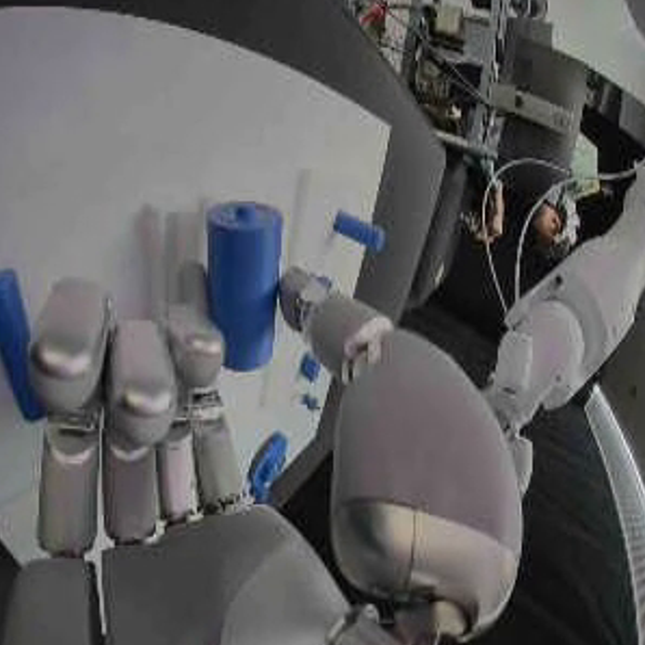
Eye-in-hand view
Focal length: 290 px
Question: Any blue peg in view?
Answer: Yes

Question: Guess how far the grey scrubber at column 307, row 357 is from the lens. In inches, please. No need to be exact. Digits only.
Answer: Grey scrubber not found

